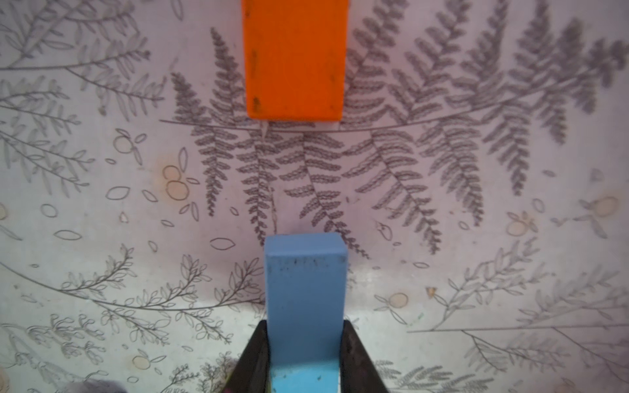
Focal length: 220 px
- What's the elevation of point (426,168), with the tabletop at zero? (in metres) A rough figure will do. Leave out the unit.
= 0.00
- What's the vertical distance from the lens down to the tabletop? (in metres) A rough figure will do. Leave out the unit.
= 0.08
